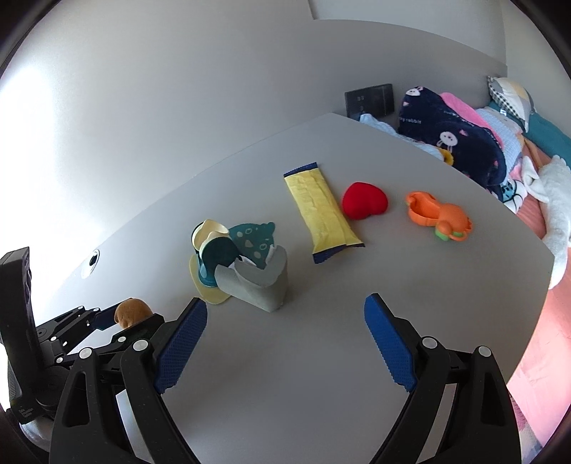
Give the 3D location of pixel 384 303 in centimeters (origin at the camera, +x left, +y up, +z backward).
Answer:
(-4.8, -3.1, -9.6)

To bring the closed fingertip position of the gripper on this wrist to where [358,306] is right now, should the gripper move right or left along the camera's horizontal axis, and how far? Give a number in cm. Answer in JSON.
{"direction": "right", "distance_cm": 5.8}

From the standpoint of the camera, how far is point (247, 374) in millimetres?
149

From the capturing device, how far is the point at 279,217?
0.25 meters

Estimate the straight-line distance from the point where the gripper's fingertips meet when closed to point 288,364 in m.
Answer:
0.06

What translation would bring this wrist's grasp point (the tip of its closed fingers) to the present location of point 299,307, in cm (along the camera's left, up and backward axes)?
(-1.0, -2.0, -4.7)

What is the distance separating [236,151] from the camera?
373mm

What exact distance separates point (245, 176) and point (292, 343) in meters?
0.24

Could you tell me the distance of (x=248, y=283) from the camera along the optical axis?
0.445 ft

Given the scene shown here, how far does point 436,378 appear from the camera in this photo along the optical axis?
0.05m

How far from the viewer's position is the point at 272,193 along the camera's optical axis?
0.28m

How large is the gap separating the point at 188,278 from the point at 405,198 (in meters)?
0.26

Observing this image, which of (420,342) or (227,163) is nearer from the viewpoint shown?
(420,342)

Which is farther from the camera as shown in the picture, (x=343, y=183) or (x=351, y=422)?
(x=343, y=183)

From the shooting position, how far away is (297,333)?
6.42 inches

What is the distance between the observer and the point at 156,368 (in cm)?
5.9

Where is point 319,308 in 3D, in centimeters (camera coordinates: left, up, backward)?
(-2.8, -5.6, -17.2)

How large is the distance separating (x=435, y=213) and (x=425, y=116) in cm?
36.9

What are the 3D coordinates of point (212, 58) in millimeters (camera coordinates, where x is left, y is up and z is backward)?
(114, 284, -240)

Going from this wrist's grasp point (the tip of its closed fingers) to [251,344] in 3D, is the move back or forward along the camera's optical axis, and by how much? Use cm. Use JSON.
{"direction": "forward", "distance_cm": 3.6}

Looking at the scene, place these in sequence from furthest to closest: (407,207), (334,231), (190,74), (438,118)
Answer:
(438,118) > (190,74) > (407,207) > (334,231)

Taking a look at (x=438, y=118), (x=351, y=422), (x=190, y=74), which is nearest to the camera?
(x=351, y=422)

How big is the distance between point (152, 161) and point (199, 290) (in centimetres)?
24.6

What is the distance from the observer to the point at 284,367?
14.8 cm

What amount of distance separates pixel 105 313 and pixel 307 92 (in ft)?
1.54

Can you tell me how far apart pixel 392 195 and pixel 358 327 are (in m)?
0.15

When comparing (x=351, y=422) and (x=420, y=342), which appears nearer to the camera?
(x=420, y=342)
